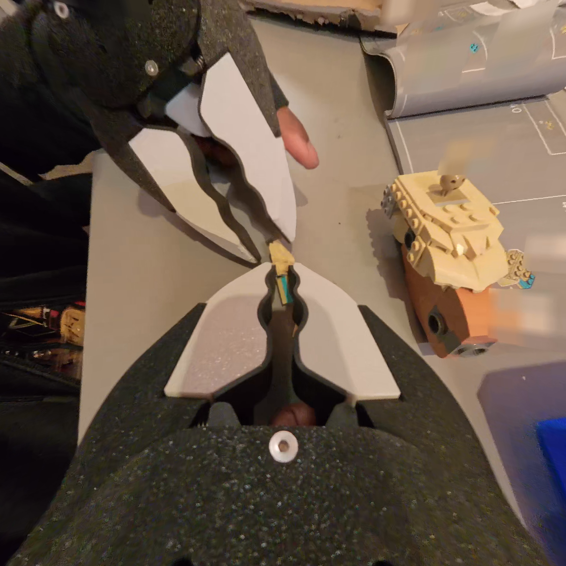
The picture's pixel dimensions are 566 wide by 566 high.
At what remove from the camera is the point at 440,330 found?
12.3cm

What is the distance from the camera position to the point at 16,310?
171 millimetres

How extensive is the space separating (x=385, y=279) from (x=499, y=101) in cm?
18.1

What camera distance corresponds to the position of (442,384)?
6.7cm

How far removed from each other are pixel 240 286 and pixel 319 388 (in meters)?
0.06

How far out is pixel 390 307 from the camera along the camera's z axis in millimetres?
155

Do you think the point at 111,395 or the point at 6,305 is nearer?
the point at 111,395

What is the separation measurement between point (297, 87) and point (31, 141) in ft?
0.82

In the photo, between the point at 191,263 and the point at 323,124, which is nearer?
the point at 191,263

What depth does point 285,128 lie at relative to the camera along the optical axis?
143 mm

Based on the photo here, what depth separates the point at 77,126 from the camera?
0.21 m

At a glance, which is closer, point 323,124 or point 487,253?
point 487,253

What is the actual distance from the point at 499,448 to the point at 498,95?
9.62 inches

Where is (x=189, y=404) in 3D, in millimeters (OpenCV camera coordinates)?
(-24, 31, 61)

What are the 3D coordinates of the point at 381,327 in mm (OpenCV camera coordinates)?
(35, 16, 85)

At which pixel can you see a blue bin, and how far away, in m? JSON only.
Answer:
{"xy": [554, 459], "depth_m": 0.100}

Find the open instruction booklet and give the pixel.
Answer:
(490, 138)

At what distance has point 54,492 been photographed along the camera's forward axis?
161mm

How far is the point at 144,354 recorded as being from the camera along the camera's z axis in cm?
7.3
